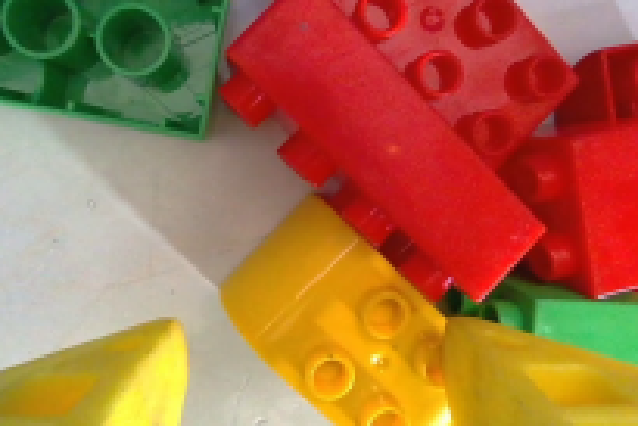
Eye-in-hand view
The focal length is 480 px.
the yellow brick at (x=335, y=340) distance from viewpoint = 0.09 m
